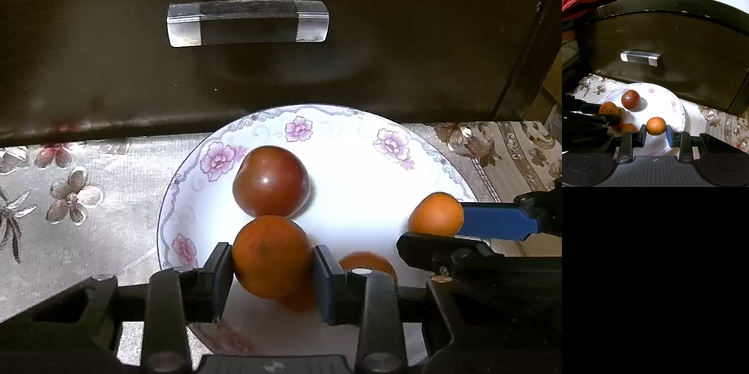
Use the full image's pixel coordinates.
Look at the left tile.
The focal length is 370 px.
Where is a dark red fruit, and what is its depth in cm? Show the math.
Position in the image: (271, 180)
Opposite edges: (233, 181), (311, 182)
Size in pixels = sqrt((311 - 233)^2 + (182 - 181)^2) = 78 px
Actual size ≈ 4.2 cm
Distance = focal length * actual size / size in pixels = 370 * 4.2 / 78 = 19.9 cm
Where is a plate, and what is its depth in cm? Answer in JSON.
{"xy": [393, 140], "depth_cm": 23.5}
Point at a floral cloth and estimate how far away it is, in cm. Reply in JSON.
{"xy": [37, 200], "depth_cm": 21.4}
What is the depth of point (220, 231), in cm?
20.3
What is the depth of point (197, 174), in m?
0.21
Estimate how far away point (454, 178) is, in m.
0.21
